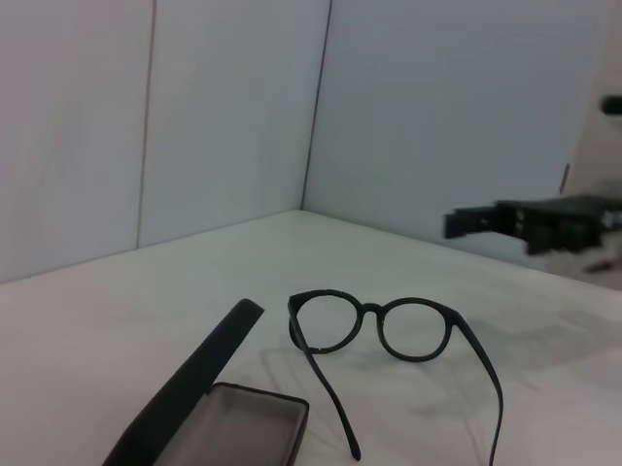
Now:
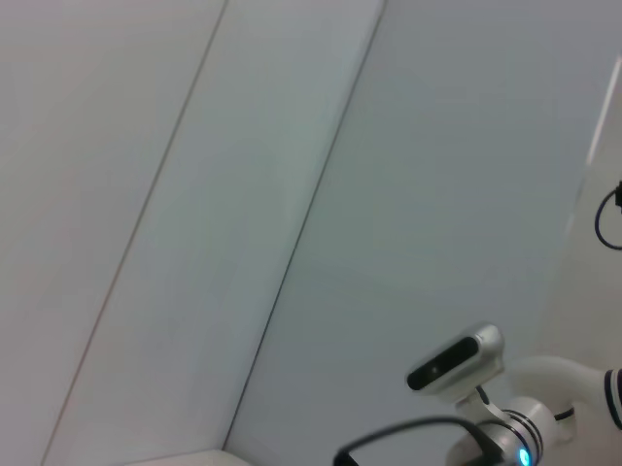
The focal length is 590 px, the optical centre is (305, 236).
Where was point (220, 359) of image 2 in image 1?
[278, 126]
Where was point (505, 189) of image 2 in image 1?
out of view
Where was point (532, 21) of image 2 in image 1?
out of view
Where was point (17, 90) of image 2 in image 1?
out of view
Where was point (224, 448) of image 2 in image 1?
[301, 208]
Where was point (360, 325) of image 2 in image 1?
[413, 64]
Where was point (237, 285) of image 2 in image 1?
[278, 46]
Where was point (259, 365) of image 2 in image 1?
[319, 127]
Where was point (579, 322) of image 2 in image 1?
out of view
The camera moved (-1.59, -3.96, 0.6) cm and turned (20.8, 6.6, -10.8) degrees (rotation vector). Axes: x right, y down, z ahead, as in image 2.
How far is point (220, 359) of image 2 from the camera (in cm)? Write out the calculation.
In image 1: (278, 126)
Lens distortion: small
Corrected for the turn = (278, 126) rotated by (-20.8, -6.6, 10.8) degrees = (210, 332)
Parallax in y = 332 − 359 = -27 px
Pixels from centre = 332 − 236 = 96 px
Depth = (focal length × move down − pixels from centre × move ahead) ÷ parallax = (590 × (-3.96) − 96 × 0.6) ÷ (-27) = (-2336.4 − 57.6) ÷ (-27) = -2394 ÷ (-27) = 88.7 cm
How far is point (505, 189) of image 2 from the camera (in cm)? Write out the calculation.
In image 1: out of view, so can't triangulate
Depth ≈ 87.6 cm
